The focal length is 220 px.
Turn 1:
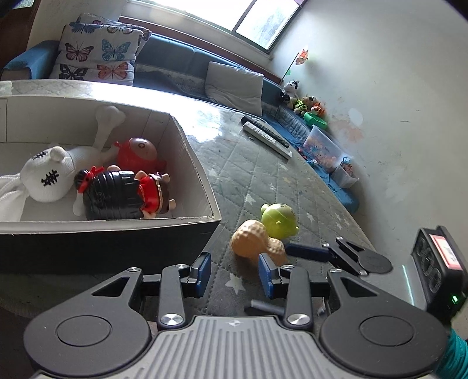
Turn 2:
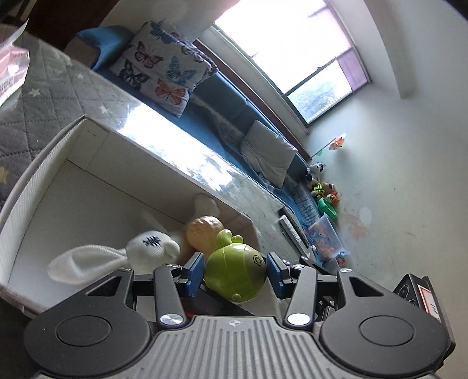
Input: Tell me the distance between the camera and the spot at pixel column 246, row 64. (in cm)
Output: 221.4
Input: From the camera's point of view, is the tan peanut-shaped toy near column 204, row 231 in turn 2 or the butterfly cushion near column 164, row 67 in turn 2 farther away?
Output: butterfly cushion
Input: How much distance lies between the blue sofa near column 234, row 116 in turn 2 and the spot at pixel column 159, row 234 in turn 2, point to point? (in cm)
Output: 191.3
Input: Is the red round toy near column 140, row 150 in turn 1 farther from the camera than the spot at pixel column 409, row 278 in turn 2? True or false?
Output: true
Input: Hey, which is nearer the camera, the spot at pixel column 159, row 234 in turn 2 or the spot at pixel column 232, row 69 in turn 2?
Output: spot at pixel column 159, row 234 in turn 2
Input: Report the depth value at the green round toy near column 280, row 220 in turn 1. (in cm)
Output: 28.3
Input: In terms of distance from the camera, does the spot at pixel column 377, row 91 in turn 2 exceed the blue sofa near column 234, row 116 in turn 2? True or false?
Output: true
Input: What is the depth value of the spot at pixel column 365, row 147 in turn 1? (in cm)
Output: 181.3
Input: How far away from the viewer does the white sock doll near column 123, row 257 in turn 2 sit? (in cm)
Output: 16.8
